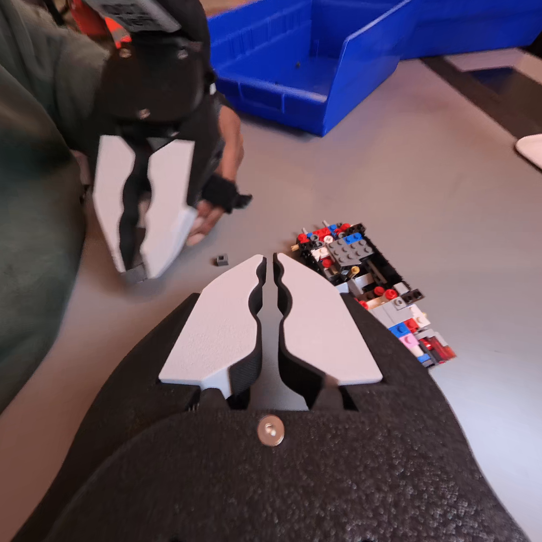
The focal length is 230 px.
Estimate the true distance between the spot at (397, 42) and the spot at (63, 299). Approx. 0.552 metres.
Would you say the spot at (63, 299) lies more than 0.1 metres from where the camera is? Yep.
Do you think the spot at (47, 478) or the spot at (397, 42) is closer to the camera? The spot at (47, 478).
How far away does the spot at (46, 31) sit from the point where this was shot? Approx. 0.246 metres.
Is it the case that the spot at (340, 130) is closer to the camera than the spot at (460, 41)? Yep.
